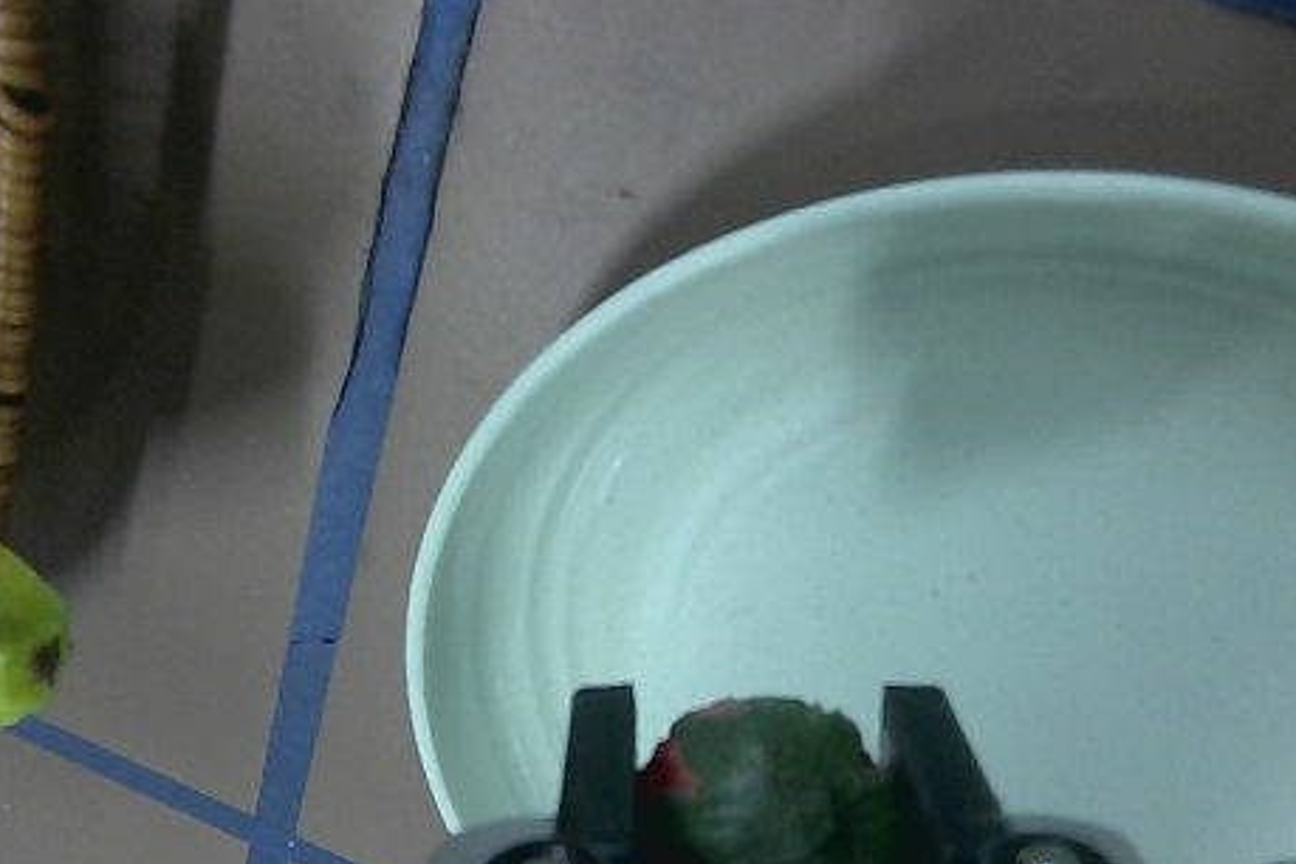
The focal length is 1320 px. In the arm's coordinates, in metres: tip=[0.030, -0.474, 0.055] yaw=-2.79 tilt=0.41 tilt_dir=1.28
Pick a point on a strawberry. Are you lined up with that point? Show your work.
Strawberry: at (763, 803)
Going straight down, the gripper lands at: (764, 760)
Gap right in the image ≈ 0.005 m
Gap up in the image ≈ 0.017 m, after correcting for the viewing angle (in raw pixels, the point is below the landing spot)
Image right, in the arm's axes = (cos(yaw), sin(yaw)) = (cos(-2.79), sin(-2.79)) = (-0.939, -0.344)
Image up, in the arm's axes = (-sin(yaw), cos(yaw)) = (0.344, -0.939)
Move = gap right * image right + gap up * image up = 0.005 * (-0.939, -0.344) + 0.017 * (0.344, -0.939) = (0.001, -0.018) m
Target = tip + move = (0.030, -0.474) + (0.001, -0.018) = (0.031, -0.492) m
Length of the move = sqrt(0.001^2 + (-0.018)^2) = 0.018 m
Lined up (within 0.02 m)? 0.018 < 0.02, so yes
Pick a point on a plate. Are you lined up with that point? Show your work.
Plate: at (1159, 464)
Going straight down, the gripper lands at: (764, 760)
Gap right in the image ≈ 0.044 m
Gap up in the image ≈ 0.019 m
Image right, in the arm's axes = (cos(yaw), sin(yaw)) = (cos(-2.79), sin(-2.79)) = (-0.939, -0.344)
Image up, in the arm's axes = (-sin(yaw), cos(yaw)) = (0.344, -0.939)
Move = gap right * image right + gap up * image up = 0.044 * (-0.939, -0.344) + 0.019 * (0.344, -0.939) = (-0.035, -0.033) m
Target = tip + move = (0.030, -0.474) + (-0.035, -0.033) = (-0.005, -0.507) m
Length of the move = sqrt((-0.035)^2 + (-0.033)^2) = 0.048 m
Lined up (within 0.02 m)? 0.048 >= 0.02, so no
